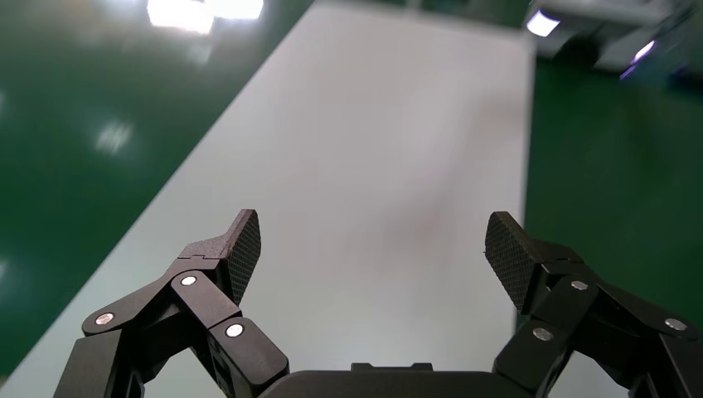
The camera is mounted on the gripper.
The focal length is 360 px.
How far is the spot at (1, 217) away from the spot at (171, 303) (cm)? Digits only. 55.1
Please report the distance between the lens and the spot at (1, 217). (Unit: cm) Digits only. 47.3
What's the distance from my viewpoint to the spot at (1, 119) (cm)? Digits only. 55.4
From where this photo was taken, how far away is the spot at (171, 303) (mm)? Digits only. 106
